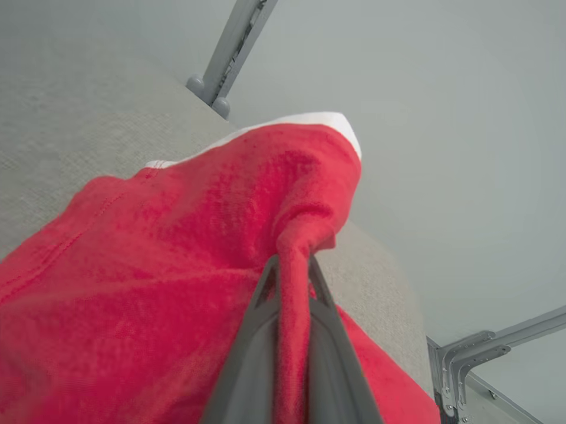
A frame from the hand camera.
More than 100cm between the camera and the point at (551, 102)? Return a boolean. false
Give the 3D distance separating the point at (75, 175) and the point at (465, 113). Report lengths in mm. about 637mm
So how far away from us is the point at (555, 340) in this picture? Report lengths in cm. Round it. about 74cm
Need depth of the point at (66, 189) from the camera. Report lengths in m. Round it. about 0.18m
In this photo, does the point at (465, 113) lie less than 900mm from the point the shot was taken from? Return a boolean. true
